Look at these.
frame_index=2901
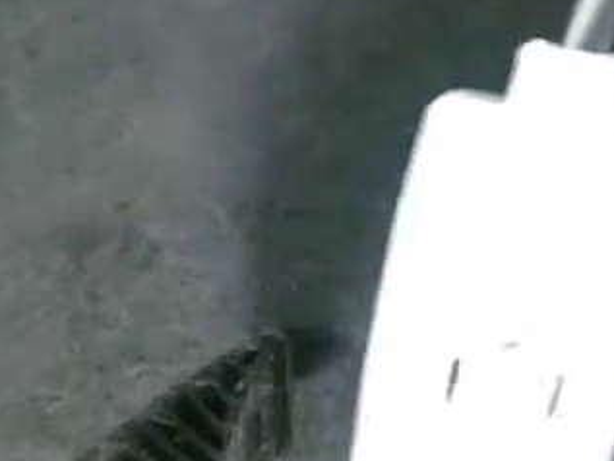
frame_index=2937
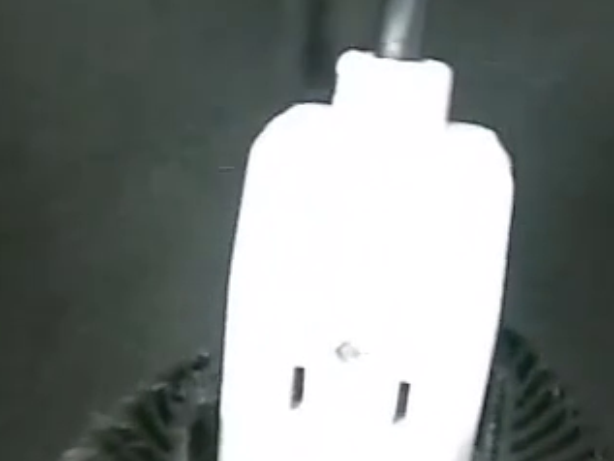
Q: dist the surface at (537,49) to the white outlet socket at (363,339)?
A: 0.111 m
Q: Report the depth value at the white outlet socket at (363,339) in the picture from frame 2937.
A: 0.120 m
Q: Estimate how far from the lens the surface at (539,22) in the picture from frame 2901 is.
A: 0.097 m
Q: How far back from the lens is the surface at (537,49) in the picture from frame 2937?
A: 0.203 m
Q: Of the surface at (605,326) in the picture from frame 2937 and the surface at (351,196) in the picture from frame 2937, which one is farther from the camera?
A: the surface at (605,326) in the picture from frame 2937
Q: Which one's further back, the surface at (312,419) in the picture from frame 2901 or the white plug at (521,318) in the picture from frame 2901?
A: the surface at (312,419) in the picture from frame 2901
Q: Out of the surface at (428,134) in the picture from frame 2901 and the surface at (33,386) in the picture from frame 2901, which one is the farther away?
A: the surface at (33,386) in the picture from frame 2901
